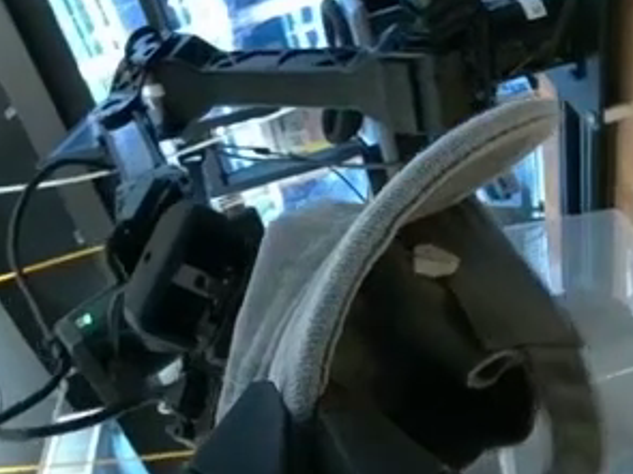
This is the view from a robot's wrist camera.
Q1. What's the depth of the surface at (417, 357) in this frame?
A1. Its depth is about 0.134m.

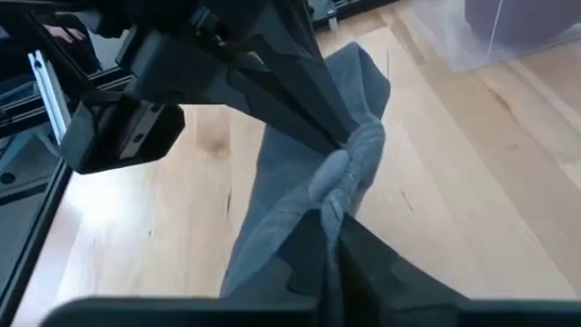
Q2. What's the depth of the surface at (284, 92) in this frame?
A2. Its depth is about 0.139m.

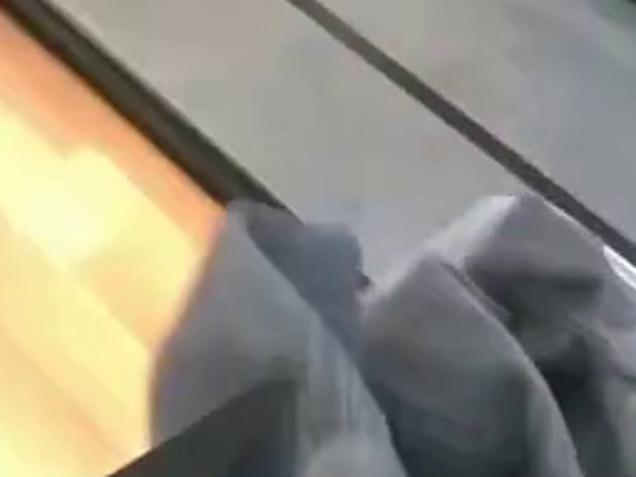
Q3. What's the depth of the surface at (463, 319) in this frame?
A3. Its depth is about 0.216m.

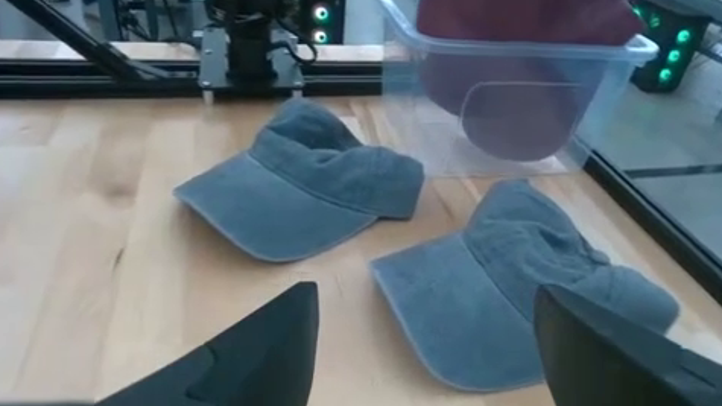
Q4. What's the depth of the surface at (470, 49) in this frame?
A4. Its depth is about 0.421m.

